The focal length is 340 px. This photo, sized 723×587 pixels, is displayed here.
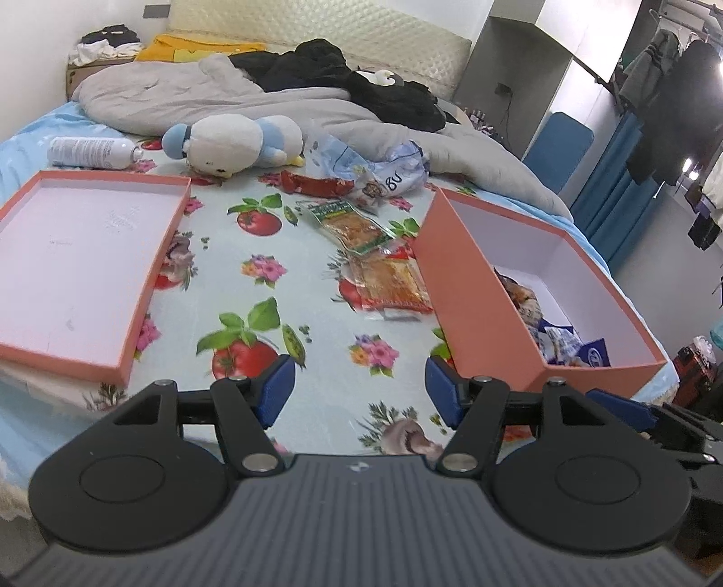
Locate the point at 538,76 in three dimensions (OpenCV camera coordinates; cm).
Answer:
(113.4, -132.6, 164.6)

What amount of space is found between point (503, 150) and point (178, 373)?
49.81 inches

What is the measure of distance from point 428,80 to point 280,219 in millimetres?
1834

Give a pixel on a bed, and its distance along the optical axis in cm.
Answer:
(316,343), 35.4 cm

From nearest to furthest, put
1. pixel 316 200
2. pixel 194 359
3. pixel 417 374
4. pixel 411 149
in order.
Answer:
pixel 194 359
pixel 417 374
pixel 316 200
pixel 411 149

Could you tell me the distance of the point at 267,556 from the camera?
0.122 feet

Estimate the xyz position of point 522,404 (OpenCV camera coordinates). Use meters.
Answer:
(0.048, 0.036, 0.087)

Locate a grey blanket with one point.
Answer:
(217, 100)

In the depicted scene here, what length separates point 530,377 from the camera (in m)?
0.26

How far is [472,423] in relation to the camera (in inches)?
2.95

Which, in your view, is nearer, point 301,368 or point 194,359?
point 194,359

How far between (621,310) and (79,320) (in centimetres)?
73.5

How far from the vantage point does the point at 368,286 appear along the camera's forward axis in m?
0.45

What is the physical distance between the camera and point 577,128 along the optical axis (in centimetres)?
147.0

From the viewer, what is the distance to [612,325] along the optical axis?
17.39 inches

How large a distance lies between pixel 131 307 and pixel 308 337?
0.655 feet

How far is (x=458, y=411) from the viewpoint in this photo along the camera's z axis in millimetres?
95

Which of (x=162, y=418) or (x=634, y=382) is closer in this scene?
(x=162, y=418)

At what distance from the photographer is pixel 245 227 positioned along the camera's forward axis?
1.528 feet

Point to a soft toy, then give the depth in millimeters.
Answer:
(231, 145), 483 millimeters
